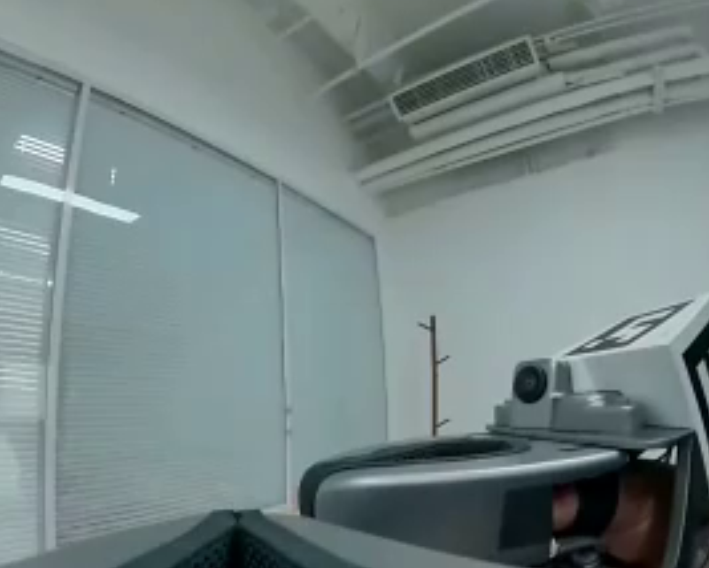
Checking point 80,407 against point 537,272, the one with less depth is point 80,407.
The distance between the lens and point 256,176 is 1.97 m.
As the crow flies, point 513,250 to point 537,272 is 0.21 m.
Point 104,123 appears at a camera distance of 1.25 m.
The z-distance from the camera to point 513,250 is 2.80 m.
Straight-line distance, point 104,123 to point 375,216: 2.11 m.
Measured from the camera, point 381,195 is 3.24 m away.
